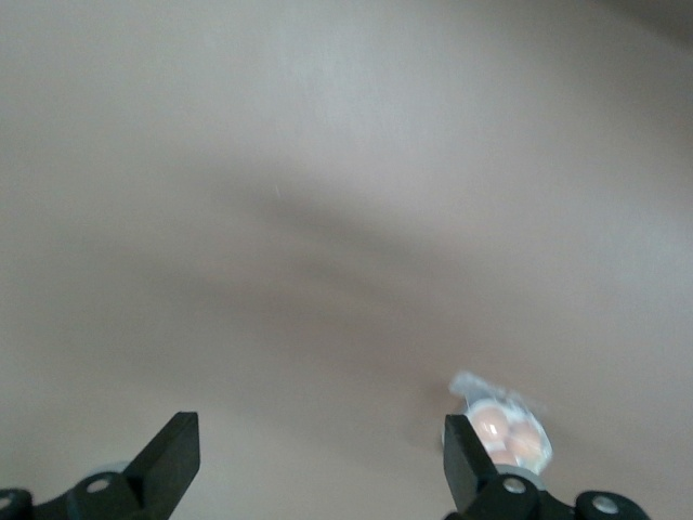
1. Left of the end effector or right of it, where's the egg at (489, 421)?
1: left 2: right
2
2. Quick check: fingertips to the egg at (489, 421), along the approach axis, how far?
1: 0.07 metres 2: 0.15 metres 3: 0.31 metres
3
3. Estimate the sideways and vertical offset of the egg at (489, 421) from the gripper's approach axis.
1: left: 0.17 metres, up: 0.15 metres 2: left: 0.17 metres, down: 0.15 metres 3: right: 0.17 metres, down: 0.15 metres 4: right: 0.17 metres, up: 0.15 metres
3
